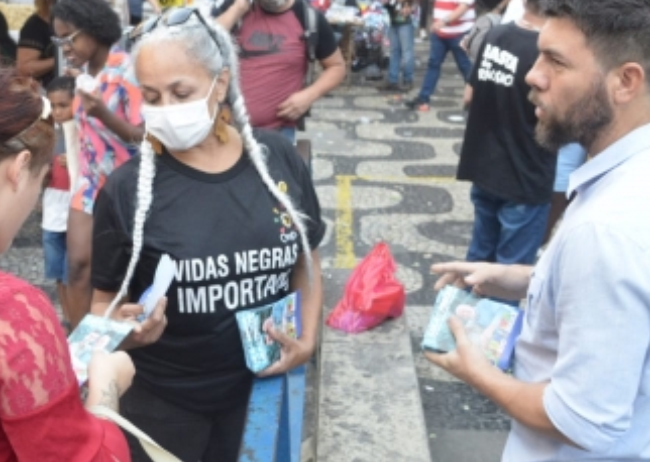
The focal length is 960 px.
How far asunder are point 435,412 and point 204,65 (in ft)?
9.32

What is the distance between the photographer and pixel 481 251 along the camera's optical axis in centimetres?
571

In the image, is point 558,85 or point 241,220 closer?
point 558,85

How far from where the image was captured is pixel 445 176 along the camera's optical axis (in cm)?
961

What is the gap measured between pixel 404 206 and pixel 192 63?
20.0 ft

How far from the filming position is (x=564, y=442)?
6.65ft

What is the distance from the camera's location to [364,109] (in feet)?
42.9

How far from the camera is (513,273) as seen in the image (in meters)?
2.62

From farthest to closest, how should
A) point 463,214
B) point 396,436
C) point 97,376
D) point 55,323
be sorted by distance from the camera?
1. point 463,214
2. point 396,436
3. point 97,376
4. point 55,323

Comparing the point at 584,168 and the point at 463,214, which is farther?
the point at 463,214

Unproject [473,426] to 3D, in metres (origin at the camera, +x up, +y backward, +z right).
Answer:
(-0.96, -4.72, 0.73)

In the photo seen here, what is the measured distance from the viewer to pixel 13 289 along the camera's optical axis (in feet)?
5.08

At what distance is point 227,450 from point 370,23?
12098 mm

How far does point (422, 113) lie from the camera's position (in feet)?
42.2

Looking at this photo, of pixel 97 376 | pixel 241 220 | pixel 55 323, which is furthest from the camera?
pixel 241 220

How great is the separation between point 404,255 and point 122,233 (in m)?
4.82

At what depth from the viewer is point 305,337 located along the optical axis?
268cm

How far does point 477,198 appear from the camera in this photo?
556cm

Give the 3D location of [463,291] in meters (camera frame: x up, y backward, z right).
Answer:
(-0.15, -2.41, 0.34)

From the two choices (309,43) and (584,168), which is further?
(309,43)

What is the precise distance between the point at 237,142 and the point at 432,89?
1116 cm

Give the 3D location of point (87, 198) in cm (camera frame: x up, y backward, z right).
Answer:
(13, -383, -95)

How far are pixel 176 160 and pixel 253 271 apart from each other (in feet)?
1.17
